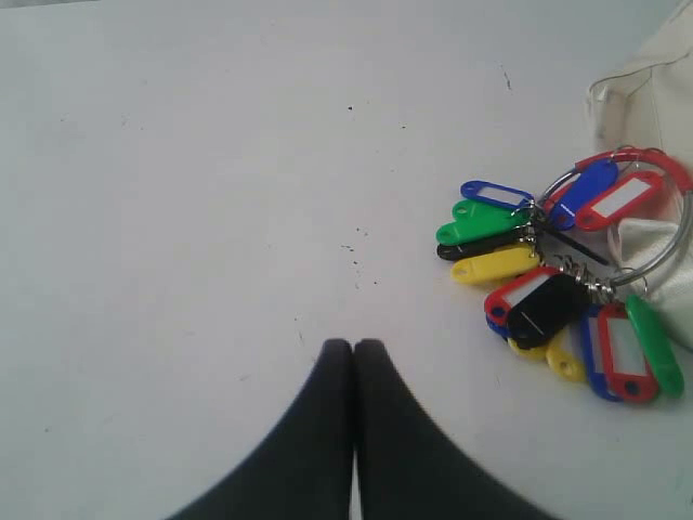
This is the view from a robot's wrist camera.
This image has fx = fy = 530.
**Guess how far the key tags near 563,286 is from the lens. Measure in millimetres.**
263

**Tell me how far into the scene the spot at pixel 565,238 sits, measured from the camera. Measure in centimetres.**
29.4

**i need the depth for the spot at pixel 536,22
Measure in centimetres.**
51.4

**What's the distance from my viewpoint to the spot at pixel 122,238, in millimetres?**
348

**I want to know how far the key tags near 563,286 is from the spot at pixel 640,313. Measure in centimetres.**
3.4

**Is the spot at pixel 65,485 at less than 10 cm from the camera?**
No.

